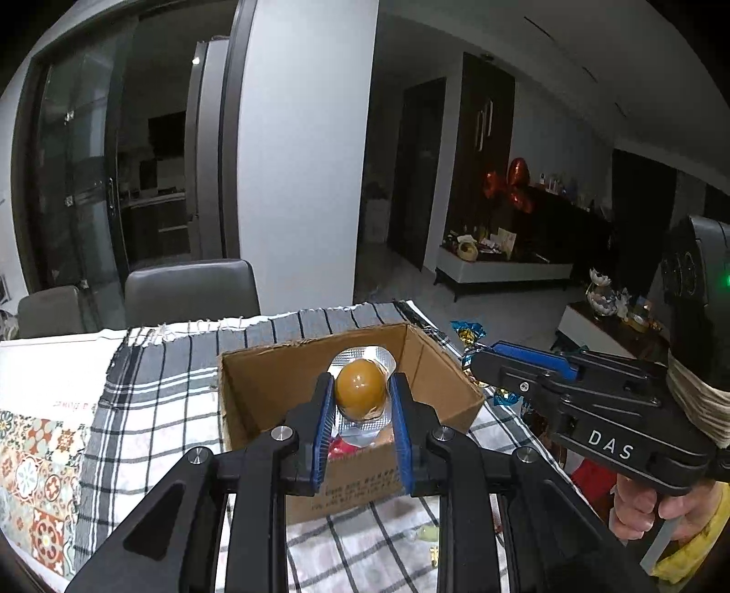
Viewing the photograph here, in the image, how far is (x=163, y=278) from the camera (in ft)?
1.861

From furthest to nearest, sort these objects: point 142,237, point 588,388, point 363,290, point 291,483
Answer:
point 142,237 > point 363,290 > point 588,388 > point 291,483

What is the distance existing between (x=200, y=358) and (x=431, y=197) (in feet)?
8.721

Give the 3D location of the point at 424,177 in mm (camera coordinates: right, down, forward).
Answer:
(664, -1390, 2660)

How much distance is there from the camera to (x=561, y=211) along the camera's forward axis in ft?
8.339

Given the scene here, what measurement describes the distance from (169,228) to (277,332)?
3.010 metres

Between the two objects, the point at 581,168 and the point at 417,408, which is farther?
the point at 581,168

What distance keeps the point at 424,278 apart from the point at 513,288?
1038 millimetres

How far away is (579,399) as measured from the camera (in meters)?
0.086

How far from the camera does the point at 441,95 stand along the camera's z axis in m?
2.055

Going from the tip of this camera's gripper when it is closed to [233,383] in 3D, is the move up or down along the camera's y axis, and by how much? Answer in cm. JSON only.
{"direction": "down", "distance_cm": 4.8}

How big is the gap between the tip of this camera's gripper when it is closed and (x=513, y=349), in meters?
0.099

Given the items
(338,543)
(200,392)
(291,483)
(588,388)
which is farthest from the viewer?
(200,392)

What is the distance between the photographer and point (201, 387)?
0.408 m

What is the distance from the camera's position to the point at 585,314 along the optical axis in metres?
1.500

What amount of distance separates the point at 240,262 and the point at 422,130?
277.7 centimetres

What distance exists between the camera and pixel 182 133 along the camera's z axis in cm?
234.3

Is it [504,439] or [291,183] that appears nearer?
[504,439]

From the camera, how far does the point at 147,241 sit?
8.284 ft

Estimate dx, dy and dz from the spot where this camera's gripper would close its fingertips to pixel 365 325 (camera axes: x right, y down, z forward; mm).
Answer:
(9, -1, 491)

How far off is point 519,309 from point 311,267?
79.06 inches

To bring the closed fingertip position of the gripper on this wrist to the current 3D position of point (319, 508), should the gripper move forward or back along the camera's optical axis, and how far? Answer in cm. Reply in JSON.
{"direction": "forward", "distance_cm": 9.9}

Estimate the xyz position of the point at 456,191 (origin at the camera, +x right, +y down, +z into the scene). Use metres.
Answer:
(0.860, -1.073, 2.270)

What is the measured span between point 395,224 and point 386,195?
1.459 feet

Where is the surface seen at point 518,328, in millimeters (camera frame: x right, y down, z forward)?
(1299, 152, 2066)

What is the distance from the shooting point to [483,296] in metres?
2.539

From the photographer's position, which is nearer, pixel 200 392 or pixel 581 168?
pixel 200 392
